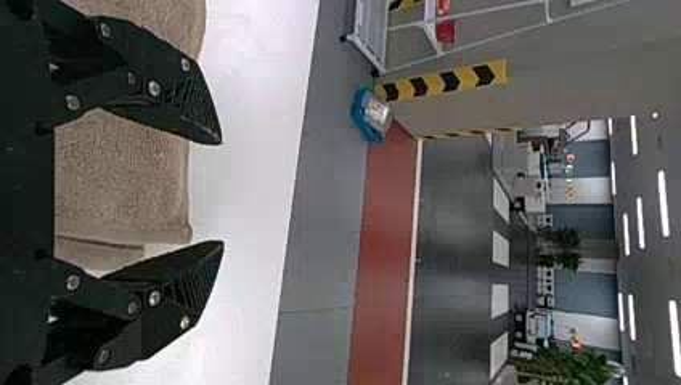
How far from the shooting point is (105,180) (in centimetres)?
21.9

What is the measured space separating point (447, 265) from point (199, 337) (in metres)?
3.706

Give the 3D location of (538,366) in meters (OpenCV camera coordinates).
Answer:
(3.947, 3.595, 7.061)

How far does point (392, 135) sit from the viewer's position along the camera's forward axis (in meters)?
2.568

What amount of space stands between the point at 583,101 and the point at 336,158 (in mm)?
1511

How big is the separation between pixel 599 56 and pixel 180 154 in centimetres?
202.4

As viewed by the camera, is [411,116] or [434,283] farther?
[434,283]

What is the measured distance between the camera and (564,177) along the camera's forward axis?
40.242 ft

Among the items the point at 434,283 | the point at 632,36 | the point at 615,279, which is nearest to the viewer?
the point at 632,36

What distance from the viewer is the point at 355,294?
2.076 meters

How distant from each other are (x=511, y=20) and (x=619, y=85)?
67.6 centimetres

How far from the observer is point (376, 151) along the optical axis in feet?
7.665

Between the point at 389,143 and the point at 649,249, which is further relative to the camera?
the point at 649,249

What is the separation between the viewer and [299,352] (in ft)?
5.329

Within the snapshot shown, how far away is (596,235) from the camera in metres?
11.982

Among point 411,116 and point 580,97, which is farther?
point 411,116

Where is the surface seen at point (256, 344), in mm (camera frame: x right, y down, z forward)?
(-83, 143, 323)

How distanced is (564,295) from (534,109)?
42.249ft

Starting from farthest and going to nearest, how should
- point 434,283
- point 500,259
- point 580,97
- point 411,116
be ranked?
point 500,259, point 434,283, point 411,116, point 580,97

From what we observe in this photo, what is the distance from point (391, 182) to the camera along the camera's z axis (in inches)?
99.73

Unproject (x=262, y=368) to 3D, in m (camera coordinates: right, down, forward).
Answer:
(-0.079, 0.168, 0.329)

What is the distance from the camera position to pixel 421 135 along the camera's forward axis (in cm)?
282.6

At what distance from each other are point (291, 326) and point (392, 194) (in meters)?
1.275
